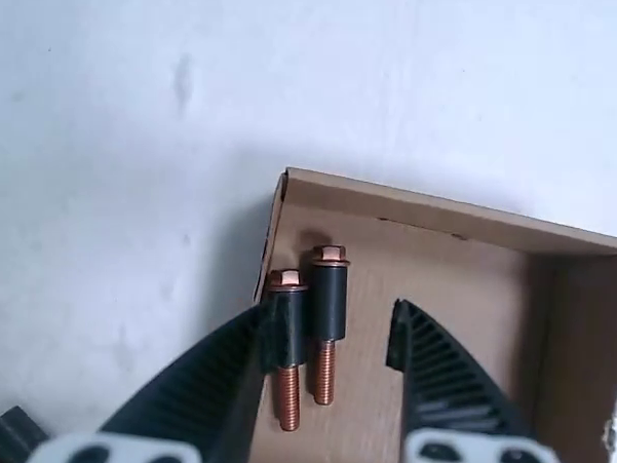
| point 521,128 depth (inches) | 9.0 |
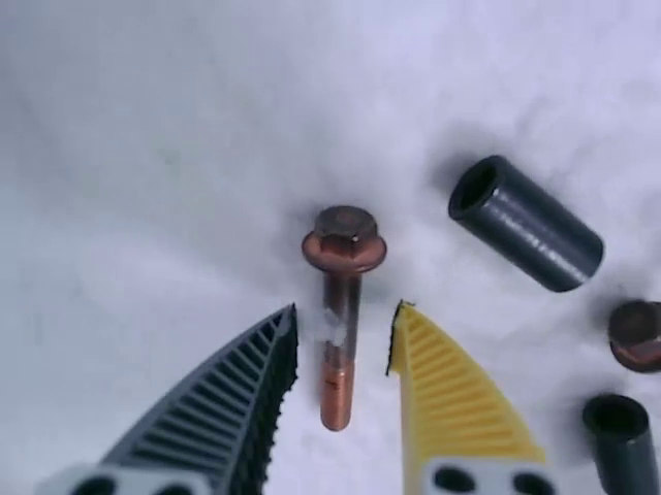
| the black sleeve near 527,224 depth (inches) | 3.9 |
